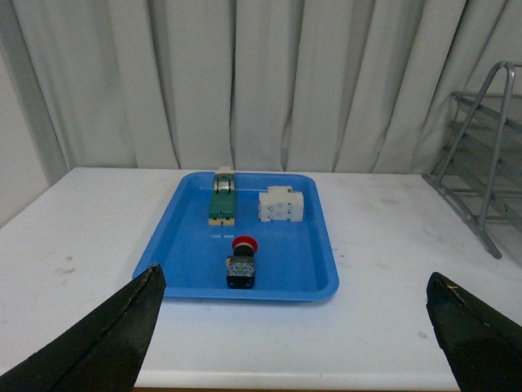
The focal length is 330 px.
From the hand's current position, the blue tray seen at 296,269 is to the right.
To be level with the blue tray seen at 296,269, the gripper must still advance 28.1 cm.
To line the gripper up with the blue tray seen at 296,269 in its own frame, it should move 4.3 cm to the right and 25.3 cm down.
